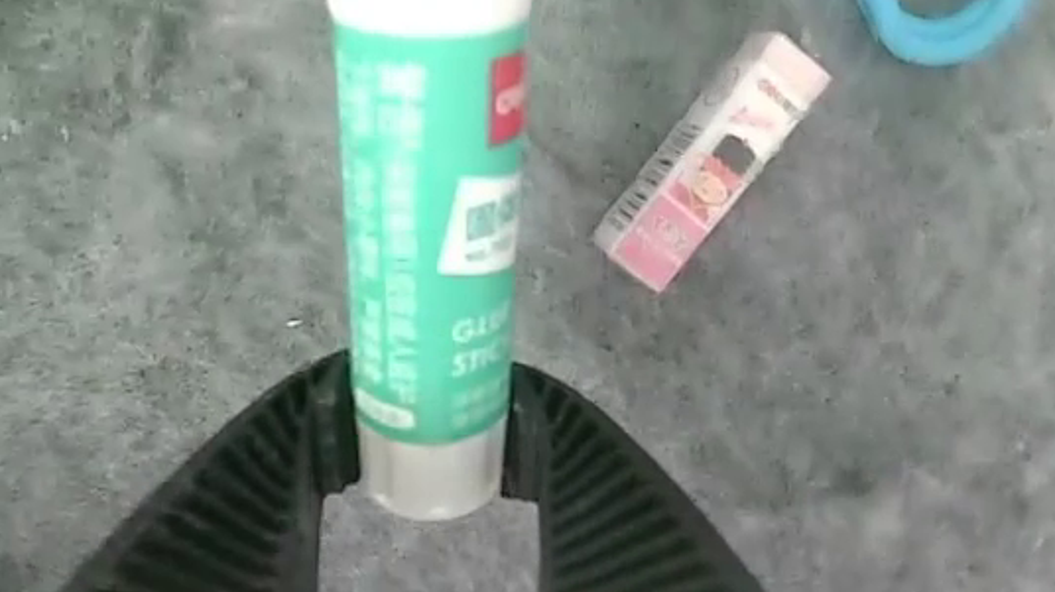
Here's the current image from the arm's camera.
Operator: open gripper how much for the pink eraser located at (711, 164)?
Robot: Roughly 0.021 m
Operator: What's the overall length of the pink eraser located at (711, 164)?
Robot: Roughly 0.059 m
Operator: I want the one farther from the camera, the pink eraser located at (711, 164) or the glue stick located at (428, 128).
Robot: The pink eraser
